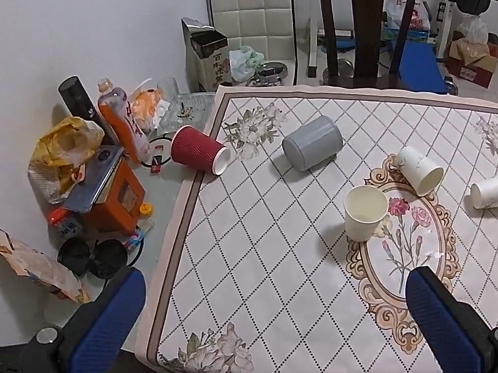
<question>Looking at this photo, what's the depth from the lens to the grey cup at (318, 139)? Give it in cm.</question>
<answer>approximately 61.2 cm</answer>
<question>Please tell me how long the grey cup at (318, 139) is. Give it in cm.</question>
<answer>approximately 11.9 cm</answer>
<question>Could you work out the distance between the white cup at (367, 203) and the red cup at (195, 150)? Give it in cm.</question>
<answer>approximately 35.3 cm</answer>
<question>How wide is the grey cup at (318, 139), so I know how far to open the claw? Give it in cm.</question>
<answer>approximately 8.0 cm</answer>
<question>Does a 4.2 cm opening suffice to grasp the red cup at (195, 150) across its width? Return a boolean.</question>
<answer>false</answer>
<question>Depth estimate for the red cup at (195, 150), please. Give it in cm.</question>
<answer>approximately 63.1 cm</answer>
